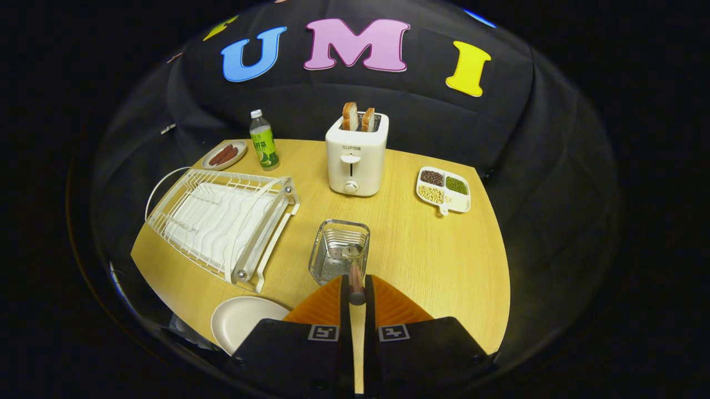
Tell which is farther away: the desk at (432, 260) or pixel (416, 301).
the desk at (432, 260)
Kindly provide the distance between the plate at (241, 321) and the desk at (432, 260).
0.369 meters
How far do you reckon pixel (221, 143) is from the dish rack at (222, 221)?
0.591 meters
